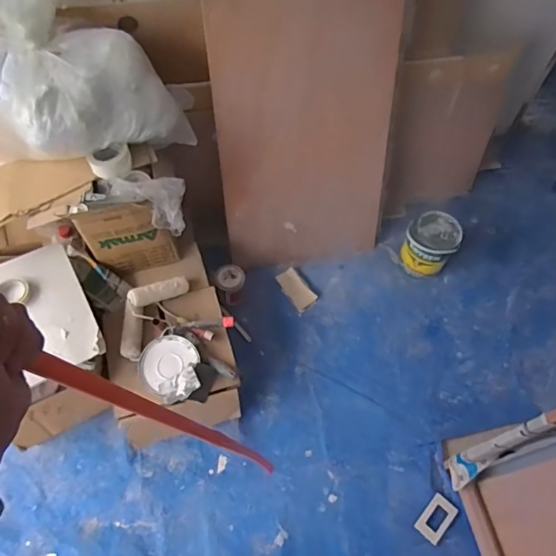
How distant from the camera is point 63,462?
137.0 cm

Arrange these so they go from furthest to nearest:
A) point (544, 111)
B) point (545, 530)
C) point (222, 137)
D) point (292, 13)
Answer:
point (544, 111)
point (222, 137)
point (292, 13)
point (545, 530)

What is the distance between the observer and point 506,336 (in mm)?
1637

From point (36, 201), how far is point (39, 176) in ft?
0.219

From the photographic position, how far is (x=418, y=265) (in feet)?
5.555

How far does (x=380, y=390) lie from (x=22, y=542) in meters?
1.144

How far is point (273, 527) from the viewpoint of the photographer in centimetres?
132.7

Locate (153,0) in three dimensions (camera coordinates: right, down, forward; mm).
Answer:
(-347, -770, 1262)

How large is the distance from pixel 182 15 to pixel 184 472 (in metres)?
1.333

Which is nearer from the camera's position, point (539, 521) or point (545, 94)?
point (539, 521)

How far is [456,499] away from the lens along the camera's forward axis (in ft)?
4.436

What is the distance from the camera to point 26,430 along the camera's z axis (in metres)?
1.240

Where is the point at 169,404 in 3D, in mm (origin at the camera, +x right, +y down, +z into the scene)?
(-302, 349, 1270)

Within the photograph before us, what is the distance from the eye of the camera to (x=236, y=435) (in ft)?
4.756

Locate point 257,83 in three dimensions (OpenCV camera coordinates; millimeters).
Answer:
(-64, -592, 1398)

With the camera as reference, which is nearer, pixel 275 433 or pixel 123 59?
pixel 123 59

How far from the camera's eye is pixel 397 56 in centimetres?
139.8

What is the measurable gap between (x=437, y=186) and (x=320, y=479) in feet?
3.871

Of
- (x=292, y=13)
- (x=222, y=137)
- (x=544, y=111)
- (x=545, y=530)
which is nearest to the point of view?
(x=545, y=530)

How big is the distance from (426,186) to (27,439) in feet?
5.334

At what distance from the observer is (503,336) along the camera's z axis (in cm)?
163.7

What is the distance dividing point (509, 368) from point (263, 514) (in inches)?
36.81
